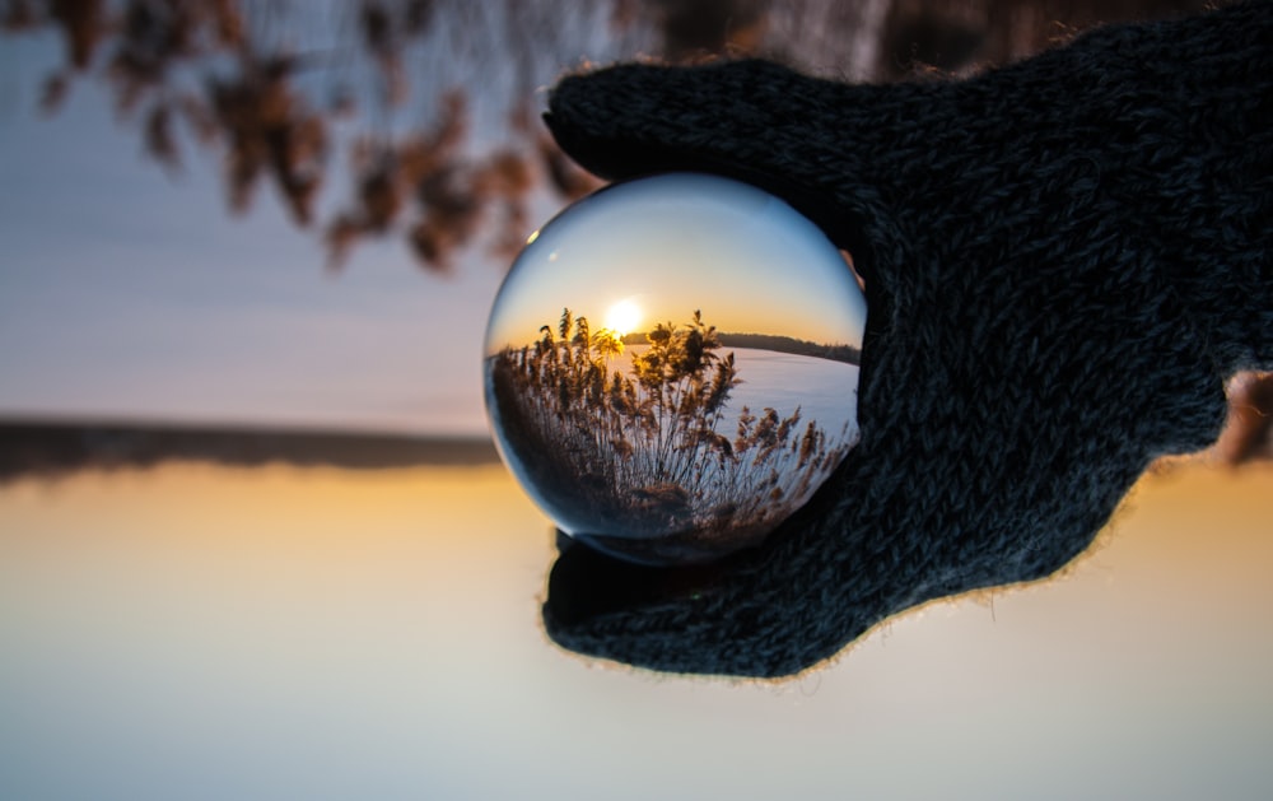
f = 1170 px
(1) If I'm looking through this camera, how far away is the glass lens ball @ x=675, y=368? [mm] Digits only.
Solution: 231
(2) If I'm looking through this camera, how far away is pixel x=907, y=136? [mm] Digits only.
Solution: 255
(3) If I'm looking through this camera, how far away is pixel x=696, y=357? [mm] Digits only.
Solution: 231
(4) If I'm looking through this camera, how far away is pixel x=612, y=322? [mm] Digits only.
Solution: 232
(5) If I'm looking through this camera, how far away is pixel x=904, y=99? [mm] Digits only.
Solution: 262
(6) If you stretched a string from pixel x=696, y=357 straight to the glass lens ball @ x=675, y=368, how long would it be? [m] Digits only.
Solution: 0.005
